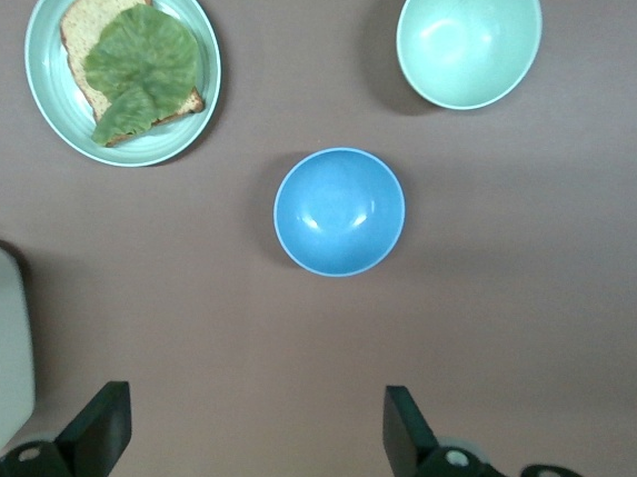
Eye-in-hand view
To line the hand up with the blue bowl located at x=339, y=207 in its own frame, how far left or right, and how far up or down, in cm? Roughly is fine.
Right: 7 centimetres, then up: 8 centimetres.
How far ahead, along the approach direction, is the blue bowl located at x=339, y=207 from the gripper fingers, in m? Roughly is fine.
About 0.34 metres.
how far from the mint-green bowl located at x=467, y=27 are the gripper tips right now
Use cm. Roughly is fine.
About 45 centimetres.
